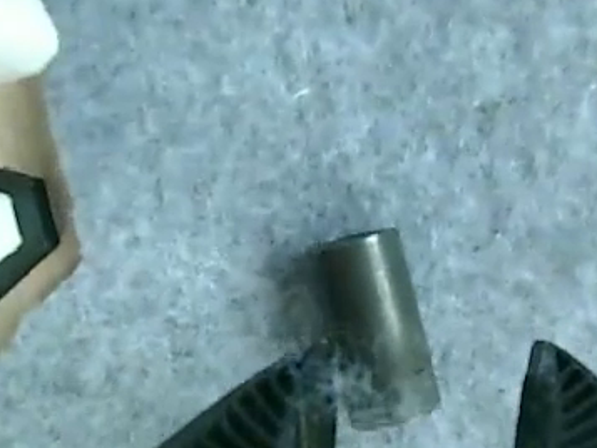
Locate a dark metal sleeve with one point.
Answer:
(378, 321)

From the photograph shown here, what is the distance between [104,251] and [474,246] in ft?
0.235

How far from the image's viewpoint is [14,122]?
0.502ft

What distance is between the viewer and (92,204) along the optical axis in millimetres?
151

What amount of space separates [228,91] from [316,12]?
0.90 inches

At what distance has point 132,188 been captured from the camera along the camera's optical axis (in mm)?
150

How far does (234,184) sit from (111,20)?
0.126 feet

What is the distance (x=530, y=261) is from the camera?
0.147m

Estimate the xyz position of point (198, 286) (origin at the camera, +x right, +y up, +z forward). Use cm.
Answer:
(-1.9, -1.2, 15.0)

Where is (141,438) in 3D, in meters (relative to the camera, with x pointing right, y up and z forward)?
(-0.030, -0.042, 0.153)

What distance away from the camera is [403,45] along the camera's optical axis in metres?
0.146

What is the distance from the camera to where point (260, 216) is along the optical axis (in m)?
0.149

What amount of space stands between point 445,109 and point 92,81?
0.068 m

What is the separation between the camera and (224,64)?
14.8cm

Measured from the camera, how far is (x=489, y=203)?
0.147 m
